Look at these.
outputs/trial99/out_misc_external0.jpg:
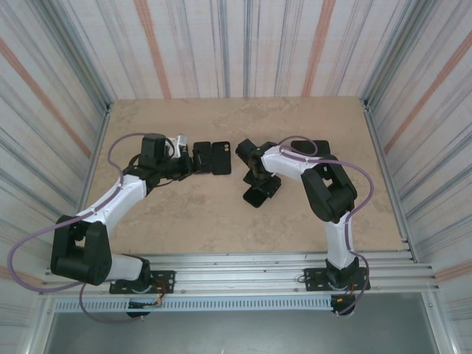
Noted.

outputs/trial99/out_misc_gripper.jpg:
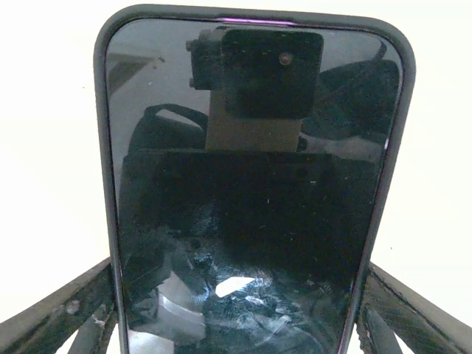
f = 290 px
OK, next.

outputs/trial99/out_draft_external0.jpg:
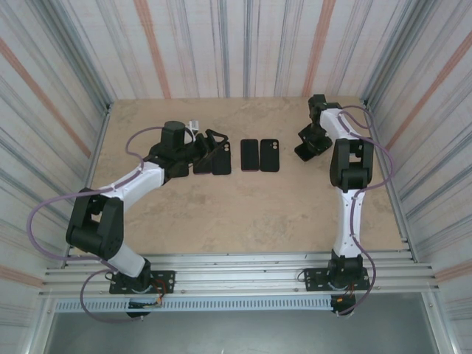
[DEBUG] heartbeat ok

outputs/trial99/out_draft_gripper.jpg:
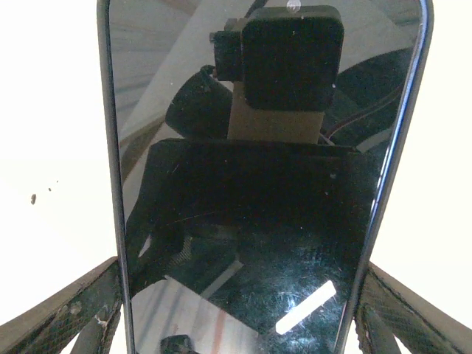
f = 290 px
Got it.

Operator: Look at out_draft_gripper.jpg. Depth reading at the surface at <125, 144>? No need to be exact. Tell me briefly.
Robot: Somewhere near 8 cm.
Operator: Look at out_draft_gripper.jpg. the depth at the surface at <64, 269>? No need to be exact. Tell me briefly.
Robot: The depth is 11 cm.
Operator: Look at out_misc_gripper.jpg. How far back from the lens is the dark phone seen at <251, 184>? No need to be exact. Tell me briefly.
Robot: Its depth is about 8 cm.
